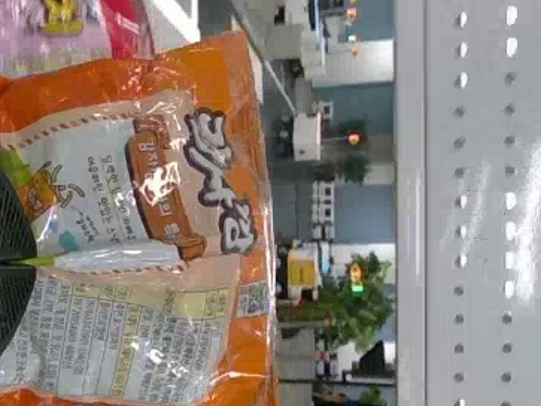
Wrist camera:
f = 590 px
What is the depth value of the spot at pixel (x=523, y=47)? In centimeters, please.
32.4

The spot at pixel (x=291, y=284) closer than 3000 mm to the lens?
no

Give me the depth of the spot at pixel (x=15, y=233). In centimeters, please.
15.4

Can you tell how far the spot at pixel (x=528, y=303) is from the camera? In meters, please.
0.322

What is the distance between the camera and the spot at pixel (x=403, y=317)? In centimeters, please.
32.8

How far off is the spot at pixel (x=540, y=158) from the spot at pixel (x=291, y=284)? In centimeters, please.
683.0

